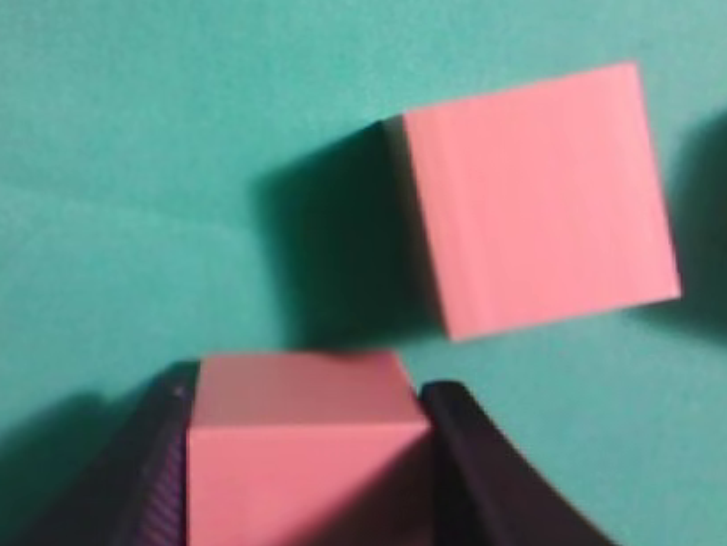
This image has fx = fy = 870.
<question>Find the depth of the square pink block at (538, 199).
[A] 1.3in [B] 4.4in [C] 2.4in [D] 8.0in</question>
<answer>B</answer>
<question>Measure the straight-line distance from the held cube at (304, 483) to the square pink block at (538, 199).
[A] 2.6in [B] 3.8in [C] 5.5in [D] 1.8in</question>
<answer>D</answer>
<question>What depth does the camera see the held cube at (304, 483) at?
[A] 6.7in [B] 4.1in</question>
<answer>B</answer>
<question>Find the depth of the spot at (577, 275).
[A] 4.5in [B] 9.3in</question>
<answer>A</answer>
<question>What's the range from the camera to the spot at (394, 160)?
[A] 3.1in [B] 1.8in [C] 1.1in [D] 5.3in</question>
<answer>D</answer>
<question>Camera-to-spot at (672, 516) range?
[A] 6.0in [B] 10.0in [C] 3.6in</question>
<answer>A</answer>
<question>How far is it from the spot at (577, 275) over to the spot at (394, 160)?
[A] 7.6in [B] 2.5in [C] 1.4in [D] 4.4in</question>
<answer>C</answer>
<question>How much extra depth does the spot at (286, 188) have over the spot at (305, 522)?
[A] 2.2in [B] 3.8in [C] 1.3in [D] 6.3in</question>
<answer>C</answer>
